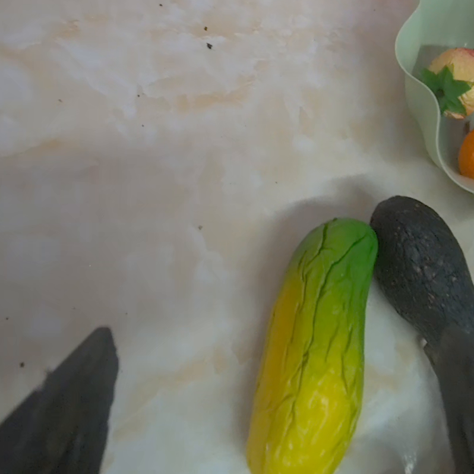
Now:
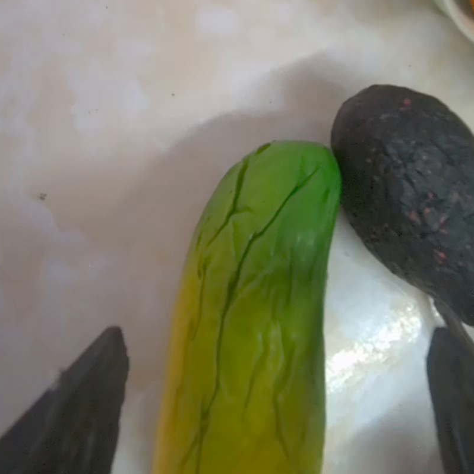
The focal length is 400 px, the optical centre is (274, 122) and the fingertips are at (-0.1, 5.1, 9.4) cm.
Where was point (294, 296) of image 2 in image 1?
[353, 302]
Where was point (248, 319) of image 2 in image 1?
[330, 308]
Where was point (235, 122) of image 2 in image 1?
[310, 205]
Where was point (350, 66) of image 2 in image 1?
[378, 186]
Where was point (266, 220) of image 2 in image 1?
[340, 255]
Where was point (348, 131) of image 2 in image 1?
[383, 217]
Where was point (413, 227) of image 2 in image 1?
[417, 276]
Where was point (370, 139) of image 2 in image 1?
[397, 222]
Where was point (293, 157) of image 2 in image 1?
[353, 226]
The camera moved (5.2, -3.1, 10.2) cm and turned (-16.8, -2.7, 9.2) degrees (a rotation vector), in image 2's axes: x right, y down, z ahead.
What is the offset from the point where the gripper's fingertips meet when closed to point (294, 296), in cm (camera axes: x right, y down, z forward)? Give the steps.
Match in image 1: (353, 302)
Lens distortion: small
Corrected for the turn = (353, 302) rotated by (16.8, 2.7, -9.2) degrees = (383, 161)
Shift in y = 161 - 296 = -135 px
Pixels from centre = 161 - 122 = 39 px
Depth = (focal length * move down - pixels from centre * move ahead) / shift = (400 * (-3.1) - 39 * 10.2) / (-135) = (-1240 - 397.8) / (-135) = -1637.8 / (-135) = 12.1 cm
Right of the camera ~ 0.6 cm
Down from the camera ~ 4.9 cm
From the fingertips = (right, down, depth) - fingertips = (0.6, 4.9, 12.1) - (-0.1, 5.1, 9.4) = (0.7, -0.2, 2.7) cm
Between the fingers? no
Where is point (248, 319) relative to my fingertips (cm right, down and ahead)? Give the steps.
Match in image 1: (330, 308)
Lens distortion: small
Corrected for the turn = (330, 308) rotated by (16.8, 2.7, -9.2) degrees = (362, 169)
Shift in y = 169 - 319 = -150 px
Pixels from centre = 169 - 122 = 47 px
Depth = (focal length * move down - pixels from centre * move ahead) / shift = (400 * (-3.1) - 47 * 10.2) / (-150) = (-1240 - 479.4) / (-150) = -1719.4 / (-150) = 11.5 cm
Right of the camera ~ -0.8 cm
Down from the camera ~ 5.3 cm
From the fingertips = (right, down, depth) - fingertips = (-0.8, 5.3, 11.5) - (-0.1, 5.1, 9.4) = (-0.7, 0.2, 2.1) cm
Between the fingers? no
